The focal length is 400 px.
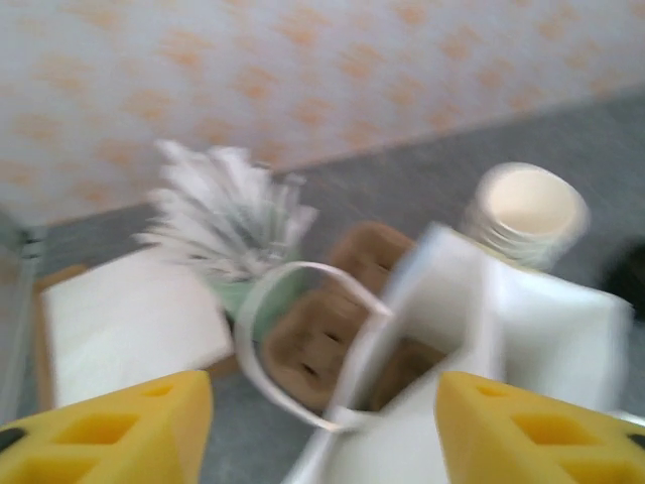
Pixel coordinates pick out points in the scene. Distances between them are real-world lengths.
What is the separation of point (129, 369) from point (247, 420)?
14.8cm

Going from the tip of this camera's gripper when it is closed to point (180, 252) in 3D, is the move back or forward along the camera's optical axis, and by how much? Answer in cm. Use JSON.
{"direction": "forward", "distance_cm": 26.8}

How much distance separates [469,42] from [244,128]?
33.7 cm

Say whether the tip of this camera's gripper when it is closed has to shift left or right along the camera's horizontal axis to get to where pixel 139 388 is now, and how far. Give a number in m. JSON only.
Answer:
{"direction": "left", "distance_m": 0.037}

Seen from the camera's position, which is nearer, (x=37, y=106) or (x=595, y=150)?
(x=37, y=106)

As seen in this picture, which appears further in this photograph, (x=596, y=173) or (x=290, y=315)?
(x=596, y=173)

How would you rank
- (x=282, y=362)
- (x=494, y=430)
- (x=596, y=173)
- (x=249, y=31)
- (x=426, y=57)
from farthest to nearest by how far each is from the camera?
(x=596, y=173)
(x=426, y=57)
(x=249, y=31)
(x=282, y=362)
(x=494, y=430)

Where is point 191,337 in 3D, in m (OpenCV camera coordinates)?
(-0.146, 0.110, 0.460)

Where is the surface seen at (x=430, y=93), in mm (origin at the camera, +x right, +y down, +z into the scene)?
(172, -227, 600)

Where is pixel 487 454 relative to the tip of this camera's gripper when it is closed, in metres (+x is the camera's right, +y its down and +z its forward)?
(0.028, 0.002, -0.026)

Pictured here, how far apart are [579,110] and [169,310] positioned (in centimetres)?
73.3

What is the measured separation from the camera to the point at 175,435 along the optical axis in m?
0.074

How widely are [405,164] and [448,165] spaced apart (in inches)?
2.68

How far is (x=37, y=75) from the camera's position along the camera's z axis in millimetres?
455

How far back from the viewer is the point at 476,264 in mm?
256

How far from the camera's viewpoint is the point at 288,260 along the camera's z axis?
391 mm

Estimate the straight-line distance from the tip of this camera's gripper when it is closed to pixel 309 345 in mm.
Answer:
362

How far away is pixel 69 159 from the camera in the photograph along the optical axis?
555 mm

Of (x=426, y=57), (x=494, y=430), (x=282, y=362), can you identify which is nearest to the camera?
(x=494, y=430)

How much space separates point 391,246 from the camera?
1.544 ft

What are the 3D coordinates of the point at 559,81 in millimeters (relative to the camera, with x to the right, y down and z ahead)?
(393, -262, 637)

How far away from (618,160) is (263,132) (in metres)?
0.552

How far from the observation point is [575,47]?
59.1 centimetres

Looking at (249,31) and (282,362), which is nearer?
(282,362)

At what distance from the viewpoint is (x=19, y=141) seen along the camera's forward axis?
1.695 ft

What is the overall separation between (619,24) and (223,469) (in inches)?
31.26

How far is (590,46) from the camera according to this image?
595mm
